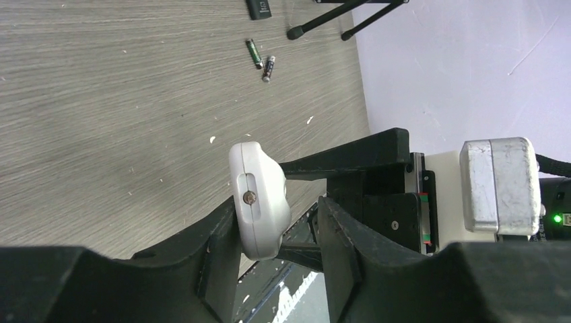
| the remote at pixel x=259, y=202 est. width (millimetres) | 21 |
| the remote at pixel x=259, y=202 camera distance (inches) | 4.5 |
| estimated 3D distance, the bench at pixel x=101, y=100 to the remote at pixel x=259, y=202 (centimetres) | 22.7 |
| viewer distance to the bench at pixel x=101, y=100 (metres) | 0.262 |
